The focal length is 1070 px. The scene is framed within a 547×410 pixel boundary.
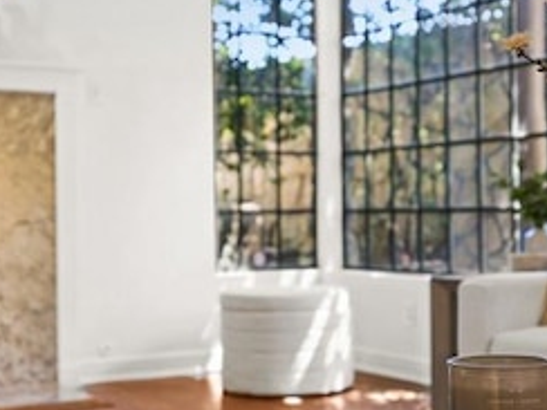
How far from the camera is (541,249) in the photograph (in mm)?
4037

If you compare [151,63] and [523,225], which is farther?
[151,63]

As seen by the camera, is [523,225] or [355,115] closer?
[523,225]

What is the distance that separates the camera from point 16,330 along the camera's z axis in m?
4.99

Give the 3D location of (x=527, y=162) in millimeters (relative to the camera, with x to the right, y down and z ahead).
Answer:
(1158, -194, 4813)

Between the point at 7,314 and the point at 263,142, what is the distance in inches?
66.1

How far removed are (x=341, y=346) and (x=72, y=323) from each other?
1.29m

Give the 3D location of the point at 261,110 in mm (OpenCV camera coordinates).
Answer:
(-65, -514, 5838)

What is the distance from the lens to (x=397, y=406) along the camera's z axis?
4.46 metres

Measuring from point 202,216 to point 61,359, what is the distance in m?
1.03

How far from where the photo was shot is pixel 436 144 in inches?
211

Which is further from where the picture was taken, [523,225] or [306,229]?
[306,229]

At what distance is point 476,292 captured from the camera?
10.2 ft

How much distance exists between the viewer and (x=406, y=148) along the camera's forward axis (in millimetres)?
5547

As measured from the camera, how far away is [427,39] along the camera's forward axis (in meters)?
5.43

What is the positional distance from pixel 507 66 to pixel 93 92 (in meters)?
2.00

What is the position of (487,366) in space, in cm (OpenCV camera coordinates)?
(22, 16, 108)

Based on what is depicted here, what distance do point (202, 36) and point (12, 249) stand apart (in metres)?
1.48

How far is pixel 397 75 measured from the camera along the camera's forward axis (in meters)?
5.62

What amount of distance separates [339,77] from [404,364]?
5.46ft

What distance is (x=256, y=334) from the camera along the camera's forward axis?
4.77 metres
